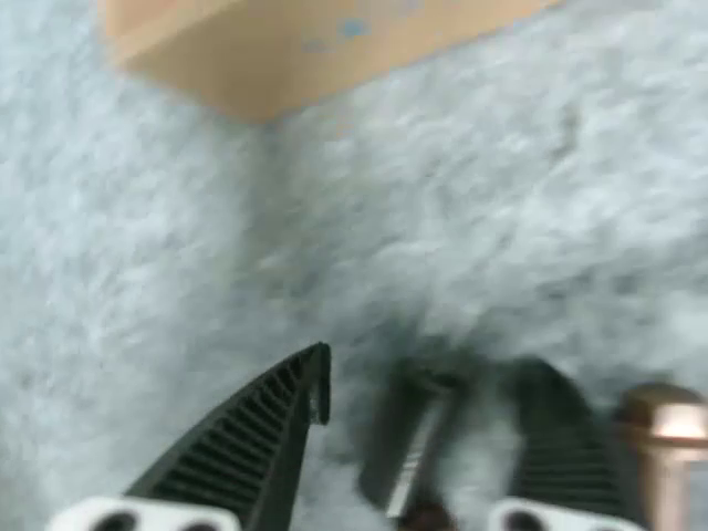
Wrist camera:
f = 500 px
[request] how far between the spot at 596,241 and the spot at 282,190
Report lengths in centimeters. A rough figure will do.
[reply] Close to 7 cm.
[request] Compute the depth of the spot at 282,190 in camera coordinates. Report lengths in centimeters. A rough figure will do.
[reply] It's about 12 cm away.
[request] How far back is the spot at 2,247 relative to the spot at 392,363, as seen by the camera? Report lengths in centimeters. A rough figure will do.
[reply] Around 6 cm, I think.
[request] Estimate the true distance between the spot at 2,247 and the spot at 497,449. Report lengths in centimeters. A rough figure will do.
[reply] roughly 17 cm
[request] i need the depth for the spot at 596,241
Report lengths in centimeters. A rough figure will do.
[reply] Depth: 9 cm.
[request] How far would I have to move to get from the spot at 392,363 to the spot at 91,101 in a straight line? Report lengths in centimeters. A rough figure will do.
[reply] Around 12 cm.
